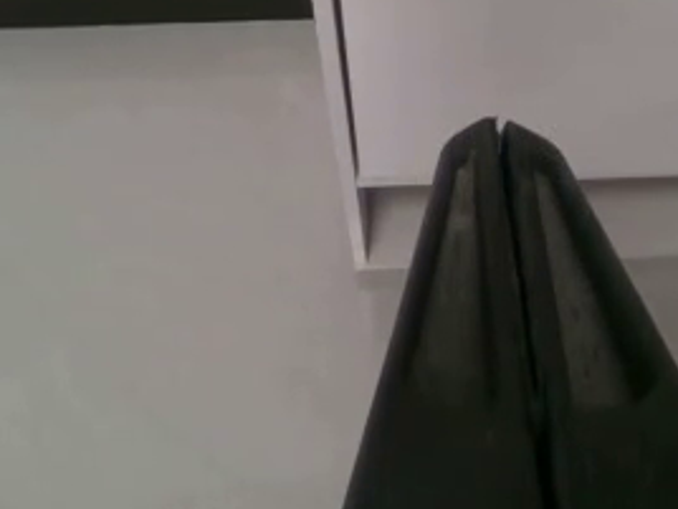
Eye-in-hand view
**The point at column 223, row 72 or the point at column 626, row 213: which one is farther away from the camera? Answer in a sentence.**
The point at column 223, row 72, it's more distant.

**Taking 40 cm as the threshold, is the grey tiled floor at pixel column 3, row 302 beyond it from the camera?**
Yes.

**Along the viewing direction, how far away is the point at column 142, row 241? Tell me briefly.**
59.6 cm, roughly.

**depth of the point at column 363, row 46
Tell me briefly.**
Approximately 36.7 cm.

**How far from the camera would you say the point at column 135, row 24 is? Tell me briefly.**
About 67.5 cm.

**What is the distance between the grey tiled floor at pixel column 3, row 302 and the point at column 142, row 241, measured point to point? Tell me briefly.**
Approximately 9.7 cm.

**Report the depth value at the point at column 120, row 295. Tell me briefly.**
About 58.0 cm.

